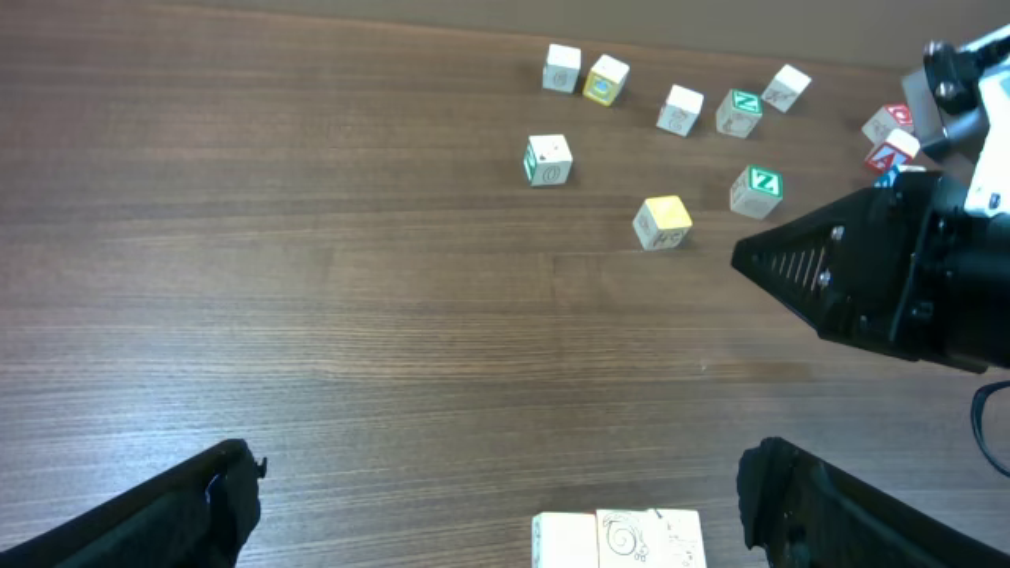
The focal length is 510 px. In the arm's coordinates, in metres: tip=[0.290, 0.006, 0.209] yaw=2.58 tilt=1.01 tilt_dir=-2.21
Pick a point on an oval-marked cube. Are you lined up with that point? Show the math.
Oval-marked cube: pixel (660, 223)
Where the gripper would land if it went straight down: (453, 551)
Error right in the picture ~ 0.142 m
Error up in the picture ~ 0.225 m
Picture right, in the arm's axes = (cos(yaw), sin(yaw)) = (cos(2.58), sin(2.58)) = (-0.846, 0.533)
Picture up, in the arm's axes = (-sin(yaw), cos(yaw)) = (-0.533, -0.846)
Move = error right * picture right + error up * picture up = 0.142 * (-0.846, 0.533) + 0.225 * (-0.533, -0.846) = (-0.240, -0.115) m
Goal = tip + move = (0.290, 0.006) + (-0.240, -0.115) = (0.050, -0.109) m
Distance to move = sqrt((-0.240)**2 + (-0.115)**2) = 0.266 m
Lined up (within 0.02 m)? 0.266 >= 0.02, so no
